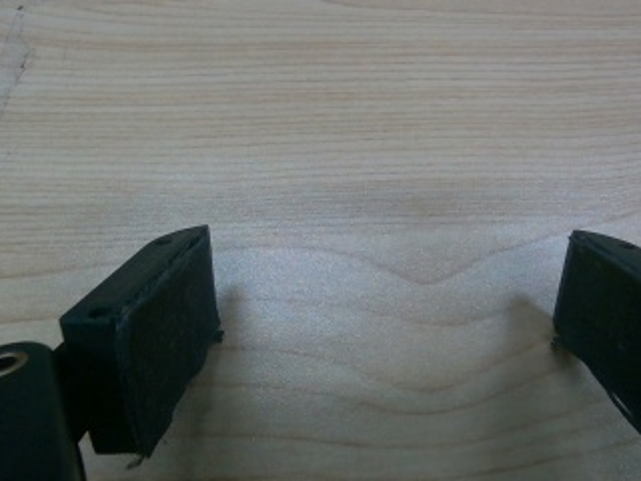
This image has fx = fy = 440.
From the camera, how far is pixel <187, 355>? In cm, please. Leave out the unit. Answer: 8.6
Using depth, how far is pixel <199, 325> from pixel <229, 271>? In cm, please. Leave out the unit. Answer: 4.5
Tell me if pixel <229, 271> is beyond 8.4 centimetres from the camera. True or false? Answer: True
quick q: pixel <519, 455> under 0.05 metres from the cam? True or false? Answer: False
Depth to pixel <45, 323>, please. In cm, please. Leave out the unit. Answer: 12.9
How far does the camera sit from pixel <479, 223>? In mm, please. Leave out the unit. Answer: 140
